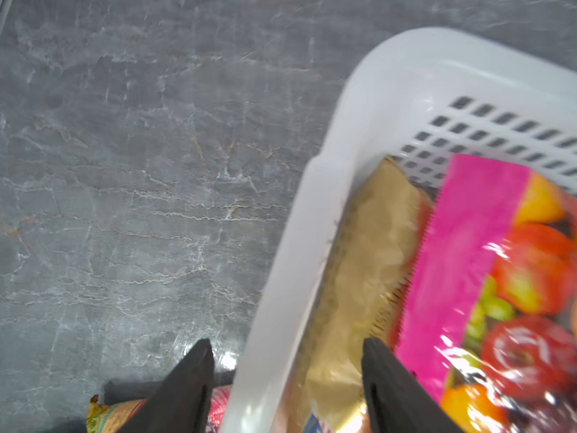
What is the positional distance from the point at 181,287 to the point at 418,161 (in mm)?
198

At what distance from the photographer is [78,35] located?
19.3 centimetres

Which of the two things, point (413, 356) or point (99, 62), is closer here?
point (413, 356)

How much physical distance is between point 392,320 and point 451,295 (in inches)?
1.30

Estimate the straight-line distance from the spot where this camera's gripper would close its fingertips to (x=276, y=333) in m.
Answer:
0.007

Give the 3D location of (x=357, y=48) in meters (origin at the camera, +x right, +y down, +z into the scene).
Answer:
(0.057, -0.130, 0.200)

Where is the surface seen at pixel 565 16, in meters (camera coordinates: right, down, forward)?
(0.233, -0.158, 0.206)

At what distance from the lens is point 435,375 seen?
4.83 inches

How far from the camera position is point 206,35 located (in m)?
0.196

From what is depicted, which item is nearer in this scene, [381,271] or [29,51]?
[381,271]

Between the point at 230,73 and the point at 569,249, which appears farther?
the point at 230,73

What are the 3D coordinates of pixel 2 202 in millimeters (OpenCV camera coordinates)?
(-233, -11, 193)

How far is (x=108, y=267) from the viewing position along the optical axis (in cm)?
19.6

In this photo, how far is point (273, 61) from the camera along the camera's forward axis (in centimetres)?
19.8

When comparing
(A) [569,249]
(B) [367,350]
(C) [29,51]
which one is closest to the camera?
(B) [367,350]

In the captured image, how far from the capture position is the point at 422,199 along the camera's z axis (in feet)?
0.482

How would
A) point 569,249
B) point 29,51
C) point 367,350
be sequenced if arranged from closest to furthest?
point 367,350
point 569,249
point 29,51

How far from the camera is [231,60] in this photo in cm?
19.7

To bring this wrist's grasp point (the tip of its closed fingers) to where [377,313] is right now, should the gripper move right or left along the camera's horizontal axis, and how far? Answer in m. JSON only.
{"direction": "right", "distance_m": 0.052}

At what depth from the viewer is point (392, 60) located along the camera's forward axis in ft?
0.312

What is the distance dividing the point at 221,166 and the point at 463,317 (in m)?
0.181

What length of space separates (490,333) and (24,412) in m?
0.336

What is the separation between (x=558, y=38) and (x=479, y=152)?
176 mm

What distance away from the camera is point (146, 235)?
19.7 centimetres

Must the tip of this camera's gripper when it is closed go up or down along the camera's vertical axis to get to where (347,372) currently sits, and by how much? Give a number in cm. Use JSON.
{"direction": "down", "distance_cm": 3.5}

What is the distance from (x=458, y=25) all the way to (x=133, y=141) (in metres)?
0.284

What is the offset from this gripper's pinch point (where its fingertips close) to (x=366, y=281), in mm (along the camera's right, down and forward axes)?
(48, -13, 51)
